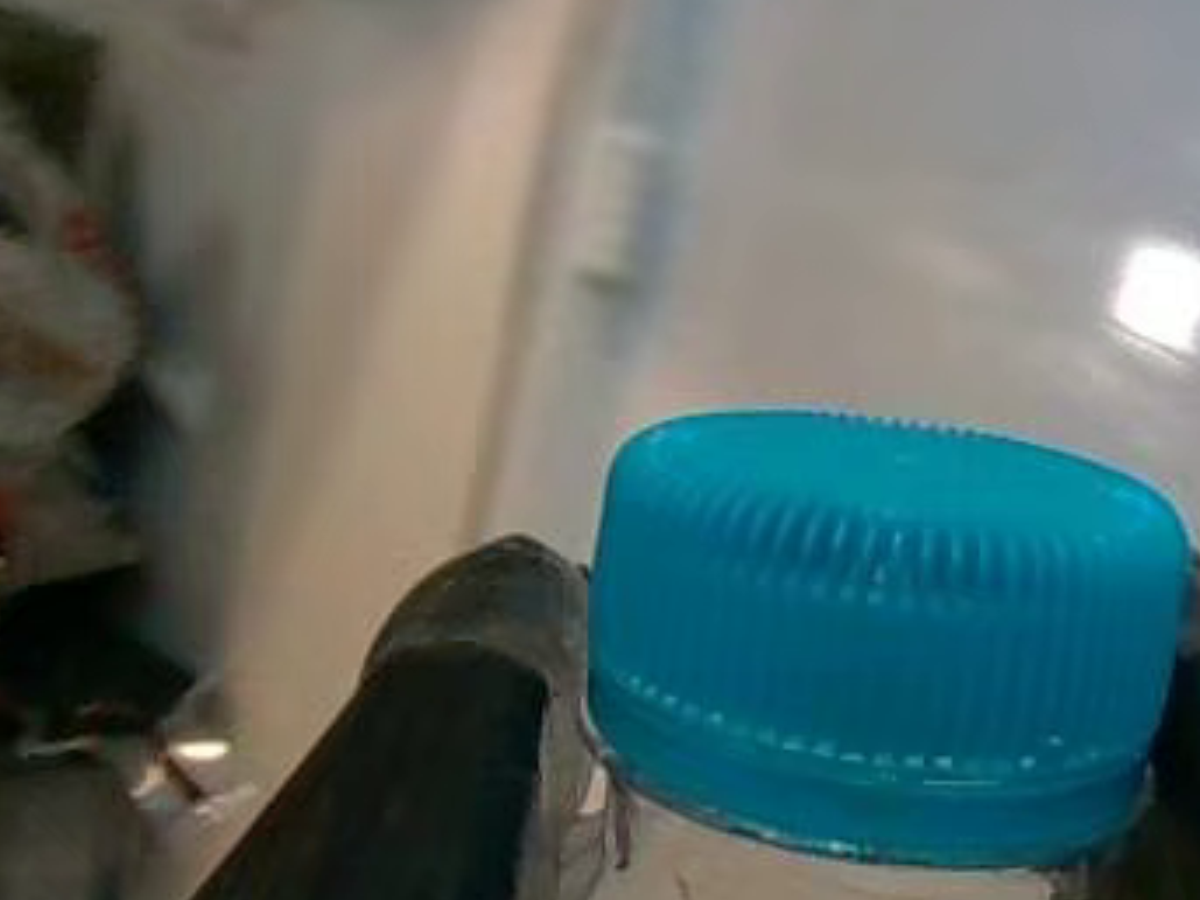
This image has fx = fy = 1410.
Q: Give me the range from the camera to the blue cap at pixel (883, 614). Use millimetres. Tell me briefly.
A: The blue cap at pixel (883, 614) is at a depth of 64 mm.
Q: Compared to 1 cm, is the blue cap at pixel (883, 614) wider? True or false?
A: True.
